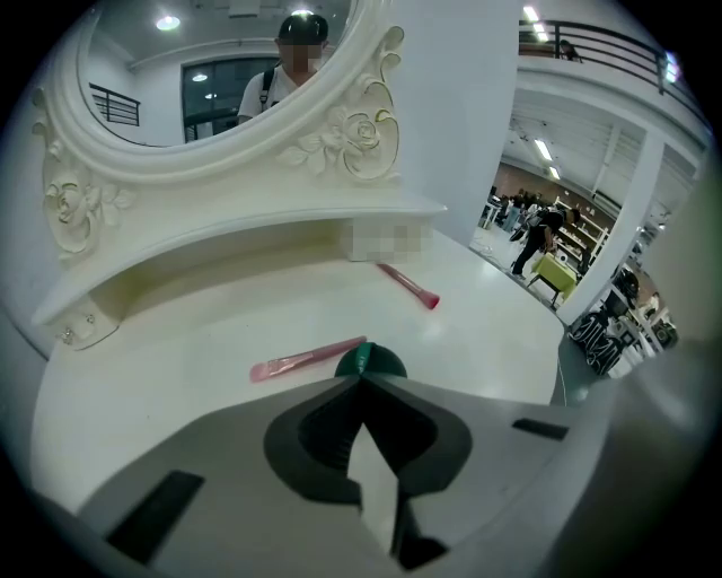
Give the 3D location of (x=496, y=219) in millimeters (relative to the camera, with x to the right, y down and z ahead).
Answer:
(4019, -2065, 3927)

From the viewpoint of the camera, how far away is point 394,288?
0.229m

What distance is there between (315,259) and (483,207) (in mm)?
784

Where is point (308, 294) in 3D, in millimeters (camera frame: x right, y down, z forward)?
(-62, 4, 207)

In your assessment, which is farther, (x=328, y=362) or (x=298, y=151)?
(x=298, y=151)

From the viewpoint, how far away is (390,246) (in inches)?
10.48

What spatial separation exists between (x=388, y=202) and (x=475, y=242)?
3796 mm

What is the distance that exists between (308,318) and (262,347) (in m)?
0.055

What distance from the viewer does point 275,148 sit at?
0.626ft

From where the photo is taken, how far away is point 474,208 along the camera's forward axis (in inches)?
22.75

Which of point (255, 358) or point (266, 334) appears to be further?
point (266, 334)

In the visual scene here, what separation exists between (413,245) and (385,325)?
0.566 ft

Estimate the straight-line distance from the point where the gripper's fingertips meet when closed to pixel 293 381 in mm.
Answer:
69

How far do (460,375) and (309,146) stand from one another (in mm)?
364

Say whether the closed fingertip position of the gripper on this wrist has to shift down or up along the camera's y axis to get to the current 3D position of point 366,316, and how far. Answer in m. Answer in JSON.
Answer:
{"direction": "up", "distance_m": 0.024}

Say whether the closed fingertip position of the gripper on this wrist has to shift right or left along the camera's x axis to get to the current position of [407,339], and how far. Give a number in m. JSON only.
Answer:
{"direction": "right", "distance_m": 0.044}

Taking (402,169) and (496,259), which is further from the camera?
(496,259)

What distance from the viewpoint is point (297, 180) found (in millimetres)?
239

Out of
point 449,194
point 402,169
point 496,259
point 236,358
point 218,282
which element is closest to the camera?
point 236,358

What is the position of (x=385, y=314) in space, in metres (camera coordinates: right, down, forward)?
(0.031, 0.028, 0.194)

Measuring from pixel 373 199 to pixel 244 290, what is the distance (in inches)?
9.00

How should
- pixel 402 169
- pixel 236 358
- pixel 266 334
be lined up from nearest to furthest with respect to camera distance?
pixel 236 358 → pixel 266 334 → pixel 402 169

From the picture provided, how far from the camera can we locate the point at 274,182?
22.3cm

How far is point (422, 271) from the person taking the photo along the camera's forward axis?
0.269 meters

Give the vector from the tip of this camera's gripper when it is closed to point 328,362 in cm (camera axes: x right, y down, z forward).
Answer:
(-3.5, 1.2, 3.5)

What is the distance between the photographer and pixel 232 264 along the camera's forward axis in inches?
9.39

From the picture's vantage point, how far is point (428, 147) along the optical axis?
12.57 inches
